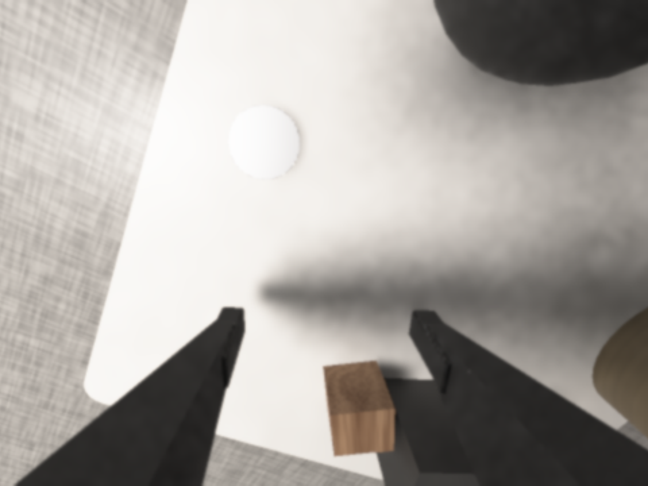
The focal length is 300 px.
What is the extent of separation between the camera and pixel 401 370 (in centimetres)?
15.5

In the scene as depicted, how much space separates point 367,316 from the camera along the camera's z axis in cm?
13.9

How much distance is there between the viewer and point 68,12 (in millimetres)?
83

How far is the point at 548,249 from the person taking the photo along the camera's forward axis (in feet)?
0.447

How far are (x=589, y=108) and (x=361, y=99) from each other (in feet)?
0.266

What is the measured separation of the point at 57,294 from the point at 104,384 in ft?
0.172

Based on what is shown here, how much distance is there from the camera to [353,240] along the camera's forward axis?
124 millimetres

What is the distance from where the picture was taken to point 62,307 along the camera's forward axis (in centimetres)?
11.9

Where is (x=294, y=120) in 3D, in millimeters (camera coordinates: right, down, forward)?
(-11, -43, 103)

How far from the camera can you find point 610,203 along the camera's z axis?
131 mm

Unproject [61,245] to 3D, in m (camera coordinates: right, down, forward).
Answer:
(-0.106, 0.001, 0.109)

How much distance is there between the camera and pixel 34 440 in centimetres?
14.7

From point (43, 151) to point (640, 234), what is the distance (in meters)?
0.236
